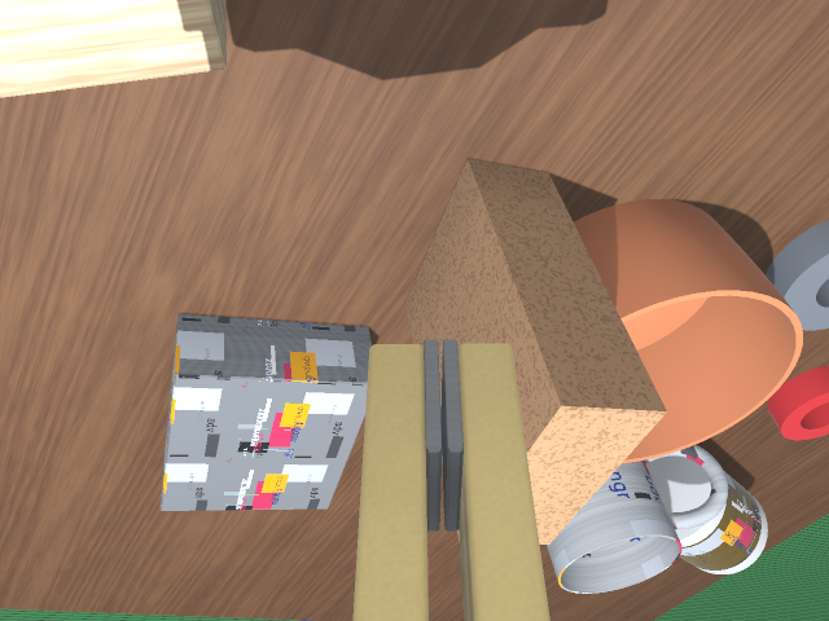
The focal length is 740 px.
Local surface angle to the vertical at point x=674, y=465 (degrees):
0
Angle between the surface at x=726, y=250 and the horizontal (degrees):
86
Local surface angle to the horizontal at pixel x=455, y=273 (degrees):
90
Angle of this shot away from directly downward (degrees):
48
